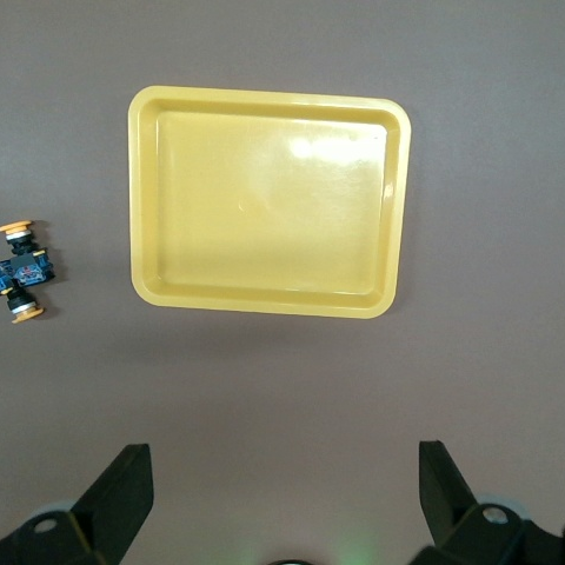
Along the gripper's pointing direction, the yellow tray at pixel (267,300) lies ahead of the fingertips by 42 centimetres.
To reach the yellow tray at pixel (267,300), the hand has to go left.
